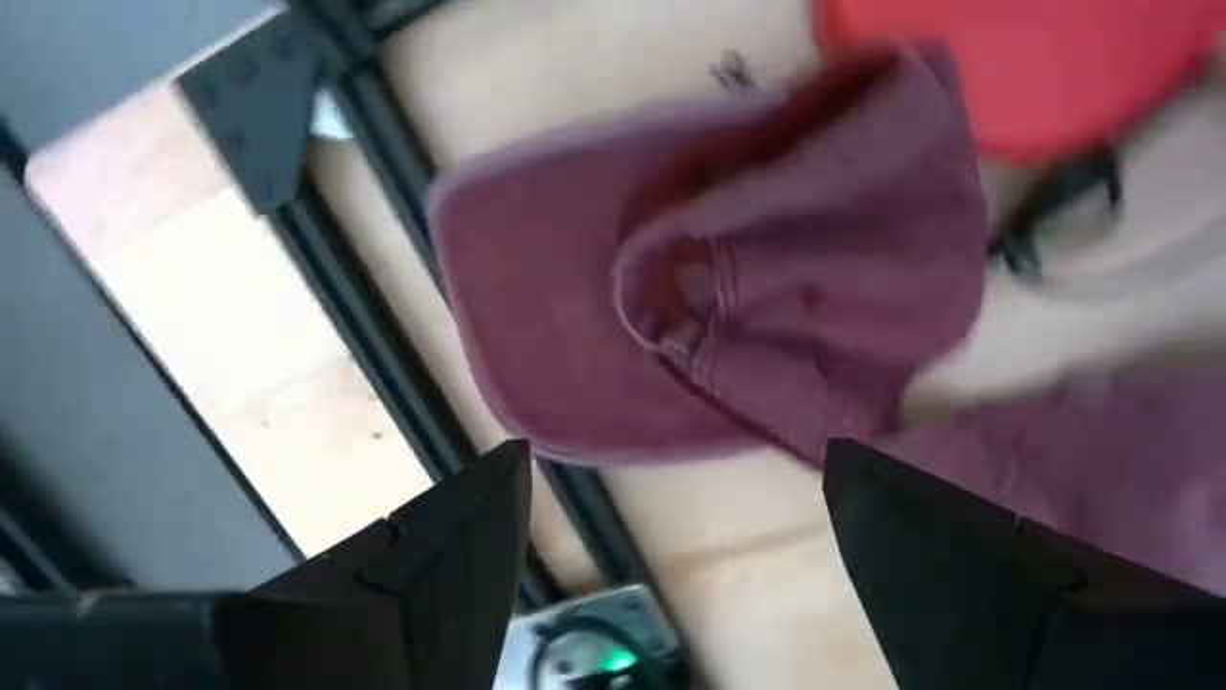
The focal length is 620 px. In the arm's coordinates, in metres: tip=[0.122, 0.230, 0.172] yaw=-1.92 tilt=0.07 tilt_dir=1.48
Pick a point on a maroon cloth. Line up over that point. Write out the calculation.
Maroon cloth: at (713, 255)
Going straight down, the gripper lands at: (669, 263)
Offset right in the picture ≈ 0.018 m
Offset up in the picture ≈ 0.002 m
Picture right, in the arm's axes = (cos(yaw), sin(yaw)) = (cos(-1.92), sin(-1.92)) = (-0.342, -0.940)
Picture up, in the arm's axes = (-sin(yaw), cos(yaw)) = (0.940, -0.342)
Move = offset right × picture right + offset up × picture up = 0.018 × (-0.342, -0.940) + 0.002 × (0.940, -0.342) = (-0.004, -0.018) m
Target = tip + move = (0.122, 0.230) + (-0.004, -0.018) = (0.118, 0.212) m
Length of the move = √((-0.004)² + (-0.018)²) = 0.018 m
Lined up already (within 0.02 m)? 0.018 < 0.02, so yes
